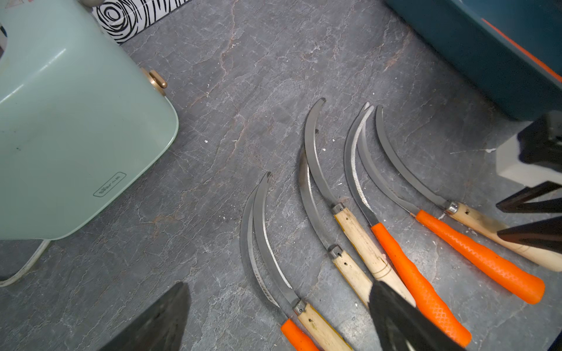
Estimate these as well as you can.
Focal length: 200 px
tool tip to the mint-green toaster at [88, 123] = 21.8 cm
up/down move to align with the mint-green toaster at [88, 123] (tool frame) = 4.8 cm up
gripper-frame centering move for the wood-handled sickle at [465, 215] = 23.5 cm right and 6.4 cm down
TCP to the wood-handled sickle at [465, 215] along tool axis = 13.8 cm
